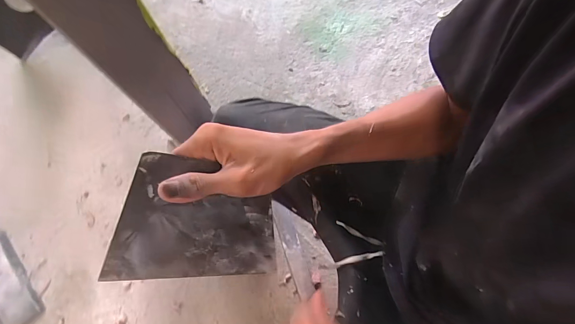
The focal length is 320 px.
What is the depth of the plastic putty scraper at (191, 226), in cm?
27.0
